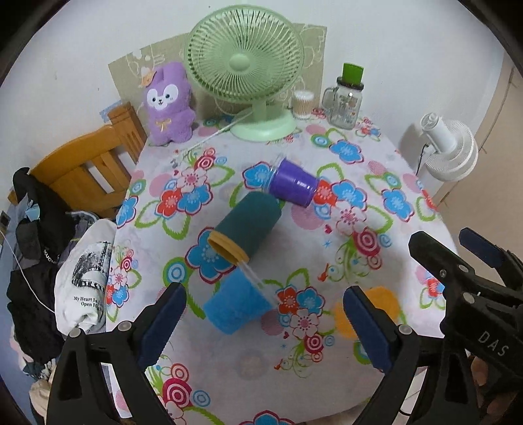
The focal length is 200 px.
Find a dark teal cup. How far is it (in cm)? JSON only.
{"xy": [248, 226], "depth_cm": 27.8}
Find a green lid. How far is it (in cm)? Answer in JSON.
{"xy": [353, 73], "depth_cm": 34.3}
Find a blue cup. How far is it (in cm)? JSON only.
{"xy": [239, 304], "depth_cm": 21.5}
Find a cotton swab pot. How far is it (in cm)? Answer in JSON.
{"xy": [302, 105], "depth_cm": 47.0}
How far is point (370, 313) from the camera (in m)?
0.079
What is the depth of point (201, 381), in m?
0.213
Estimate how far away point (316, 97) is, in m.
0.520
